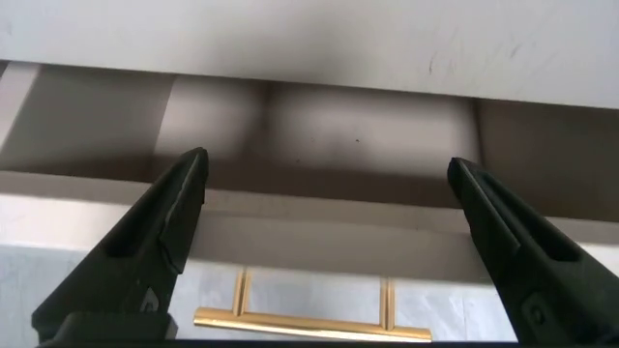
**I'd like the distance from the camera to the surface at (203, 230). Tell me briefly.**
The camera is 13.6 cm from the surface at (203, 230).

